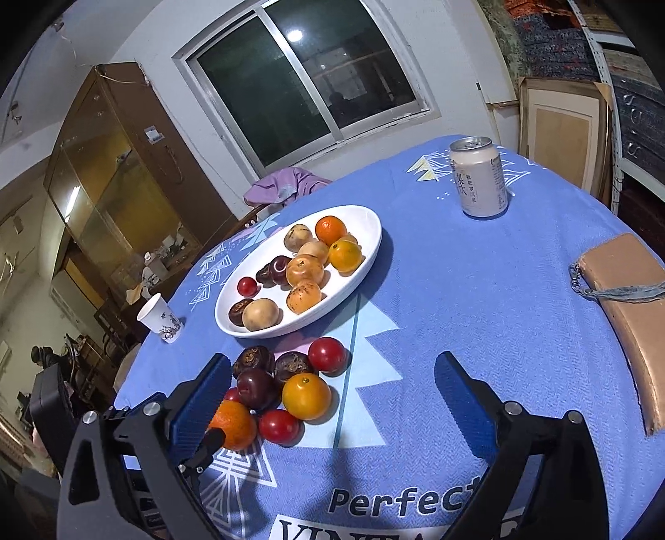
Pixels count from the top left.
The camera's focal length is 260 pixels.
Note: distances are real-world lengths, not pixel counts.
how far away is the spot at 305,136 from the spot at 382,300
about 143.6 centimetres

how far away is the spot at 121,224 from the spot at 304,489
about 213.4 centimetres

how far away is the spot at 442,317 from the spot at 173,191
about 138.0 centimetres

